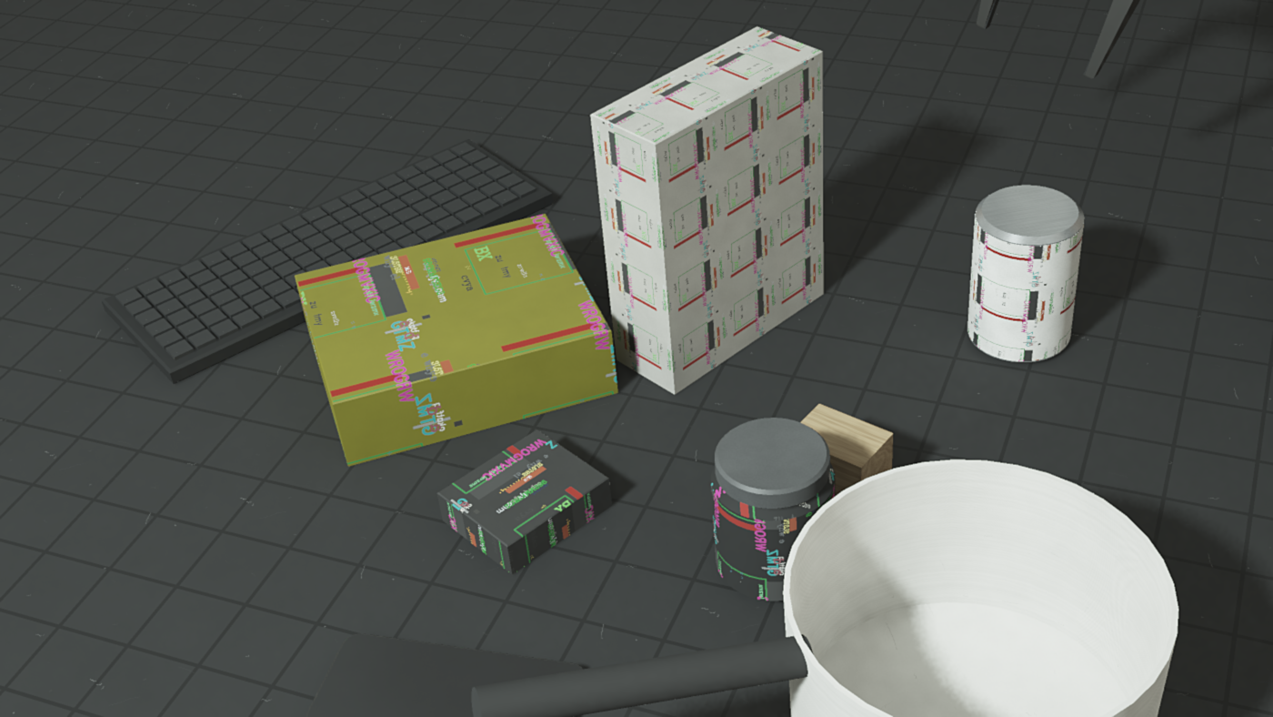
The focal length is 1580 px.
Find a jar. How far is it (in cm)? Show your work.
Pixel: (766, 499)
Opposite edges: (772, 418), (772, 600)
Apparent span = 600 - 418 = 182 px
Physical span: about 11.1 cm
Distance = focal length * physical span / apparent span = 1580 * 11.1 / 182 = 96.4 cm
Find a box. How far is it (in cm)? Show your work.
Pixel: (712, 205)
Opposite edges: (703, 56), (735, 353)
Apparent span = sqrt((735 - 703)^2 + (353 - 56)^2) = 299 px
Physical span: about 22.1 cm
Distance = focal length * physical span / apparent span = 1580 * 22.1 / 299 = 116.8 cm
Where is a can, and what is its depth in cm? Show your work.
Pixel: (1024, 273)
Opposite edges: (1019, 362), (1031, 186)
Apparent span = sqrt((1031 - 1019)^2 + (362 - 186)^2) = 176 px
Physical span: about 12.6 cm
Distance = focal length * physical span / apparent span = 1580 * 12.6 / 176 = 113.1 cm
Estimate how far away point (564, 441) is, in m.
1.112
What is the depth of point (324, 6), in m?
1.713
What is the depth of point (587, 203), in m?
1.357
